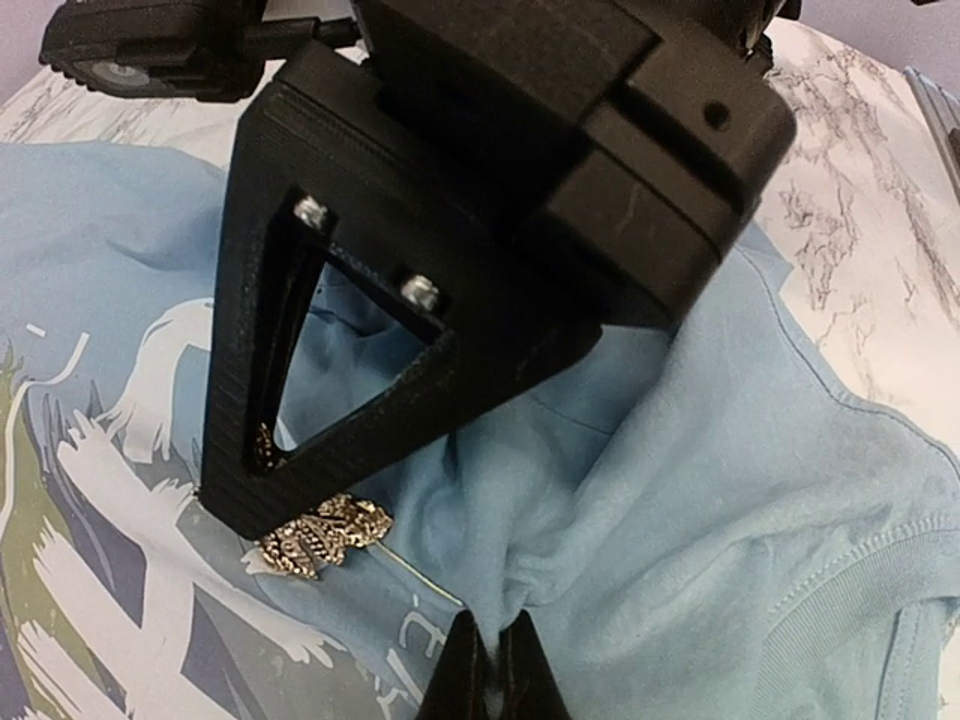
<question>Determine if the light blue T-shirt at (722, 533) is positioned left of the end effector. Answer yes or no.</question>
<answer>no</answer>
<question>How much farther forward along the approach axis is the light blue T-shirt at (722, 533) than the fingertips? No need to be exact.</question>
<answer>2 cm</answer>
